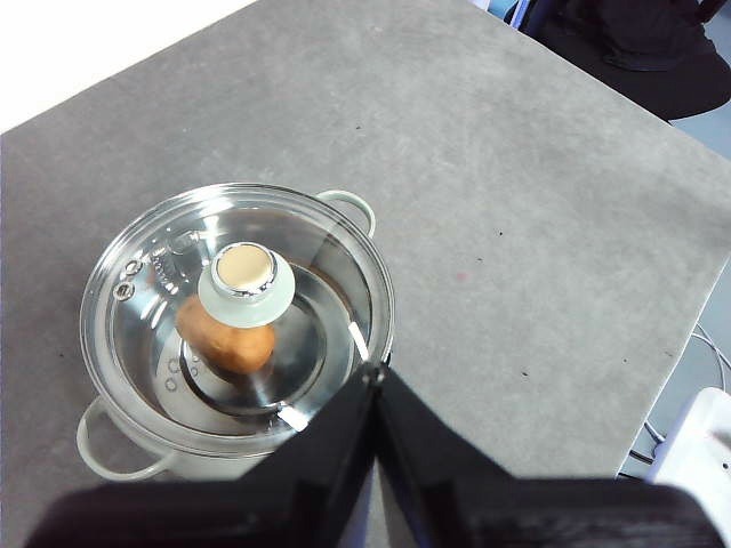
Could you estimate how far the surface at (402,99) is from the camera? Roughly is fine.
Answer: 76 centimeters
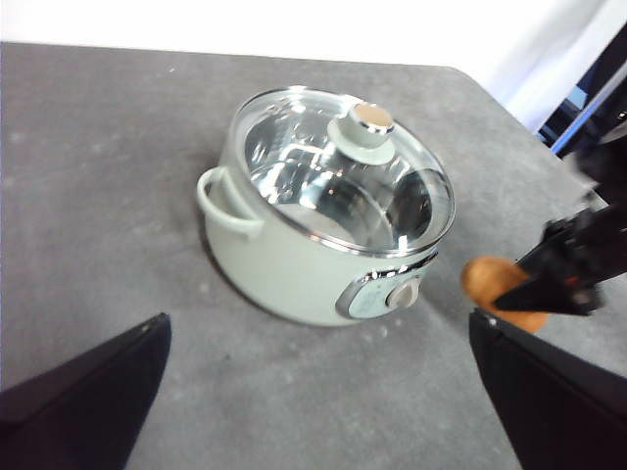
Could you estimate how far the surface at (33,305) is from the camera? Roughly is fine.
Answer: 39 centimeters
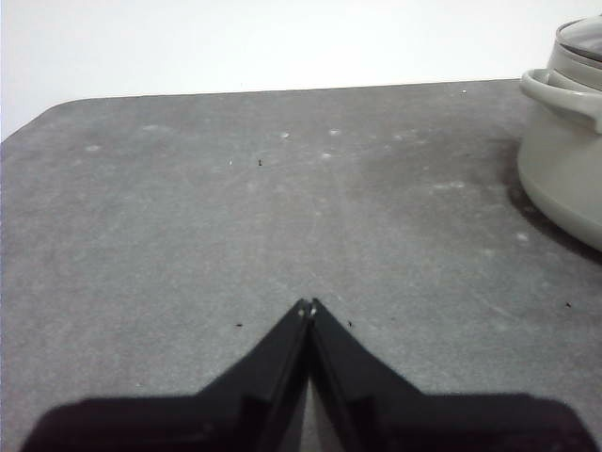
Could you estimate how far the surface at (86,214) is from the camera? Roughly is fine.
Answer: 40 centimeters
